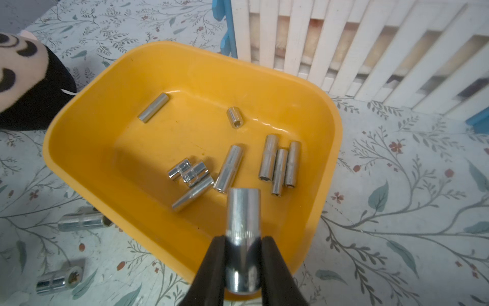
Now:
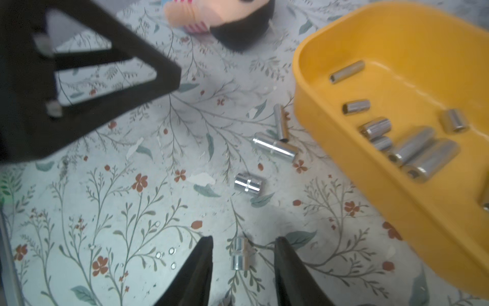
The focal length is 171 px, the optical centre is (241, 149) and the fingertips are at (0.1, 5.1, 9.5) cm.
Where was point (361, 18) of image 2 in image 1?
[125, 66]
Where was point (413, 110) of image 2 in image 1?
[211, 119]
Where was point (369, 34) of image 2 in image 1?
[151, 72]
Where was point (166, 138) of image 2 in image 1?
out of view
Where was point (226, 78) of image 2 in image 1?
[40, 164]
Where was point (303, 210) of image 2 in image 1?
[127, 270]
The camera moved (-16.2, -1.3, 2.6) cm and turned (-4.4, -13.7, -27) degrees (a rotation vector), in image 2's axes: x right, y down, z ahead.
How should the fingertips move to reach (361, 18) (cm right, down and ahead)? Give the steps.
Match in image 1: (125, 66)
Lens distortion: small
Corrected for the turn = (125, 66) rotated by (4.4, 13.7, 27) degrees = (220, 25)
Disparity in x = 220 − 361 = -141 px
Pixels from centre = 220 − 241 = -21 px
Depth = (focal length × move right − pixels from centre × move ahead) ÷ disparity = (171 × (-16.2) − (-21) × 2.6) ÷ (-141) = (-2770.2 − (-54.6)) ÷ (-141) = -2715.6 ÷ (-141) = 19.3 cm
Right of the camera ≈ 13.5 cm
Down from the camera ≈ -13.8 cm
From the fingertips = (right, down, depth) − fingertips = (13.5, -13.8, 19.3) − (0.1, 5.1, 9.5) = (13.4, -18.9, 9.8) cm
Between the fingers? no
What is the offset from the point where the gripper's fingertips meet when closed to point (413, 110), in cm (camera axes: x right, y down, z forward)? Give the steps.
Match in image 1: (211, 119)
Lens distortion: small
Corrected for the turn = (211, 119) rotated by (4.4, 13.7, 27) degrees = (271, 105)
Disparity in x = 271 − 413 = -142 px
Pixels from centre = 271 − 241 = 30 px
Depth = (focal length × move right − pixels from centre × move ahead) ÷ disparity = (171 × (-16.2) − 30 × 2.6) ÷ (-142) = (-2770.2 − 78) ÷ (-142) = -2848.2 ÷ (-142) = 20.1 cm
Right of the camera ≈ 20.2 cm
Down from the camera ≈ -4.4 cm
From the fingertips = (right, down, depth) − fingertips = (20.2, -4.4, 20.1) − (0.1, 5.1, 9.5) = (20.1, -9.5, 10.6) cm
Between the fingers? no
